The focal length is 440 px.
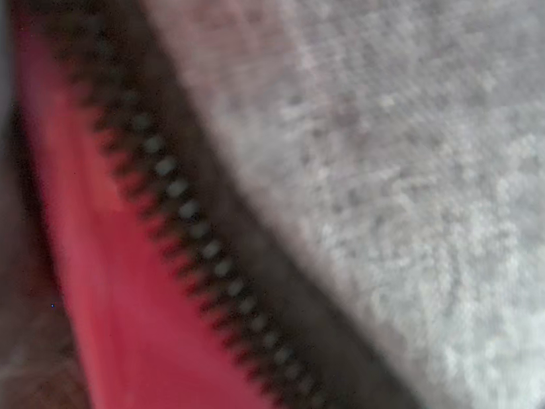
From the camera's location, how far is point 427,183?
0.057 metres

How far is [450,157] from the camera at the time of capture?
5.6cm

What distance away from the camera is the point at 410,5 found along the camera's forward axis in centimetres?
5.2

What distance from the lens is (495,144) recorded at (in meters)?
0.057

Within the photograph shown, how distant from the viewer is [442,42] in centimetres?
5.3

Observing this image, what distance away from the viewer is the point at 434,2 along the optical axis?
5.2cm

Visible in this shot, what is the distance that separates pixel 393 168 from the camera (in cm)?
5.6

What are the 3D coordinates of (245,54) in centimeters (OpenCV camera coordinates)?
(-0.3, -1.5, 5.1)

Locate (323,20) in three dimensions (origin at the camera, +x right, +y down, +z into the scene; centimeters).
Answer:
(0.6, -1.9, 5.1)

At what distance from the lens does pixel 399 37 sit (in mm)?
52

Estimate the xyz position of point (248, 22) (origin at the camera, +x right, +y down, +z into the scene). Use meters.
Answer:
(-0.003, -0.018, 0.051)

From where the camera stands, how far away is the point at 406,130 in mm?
55
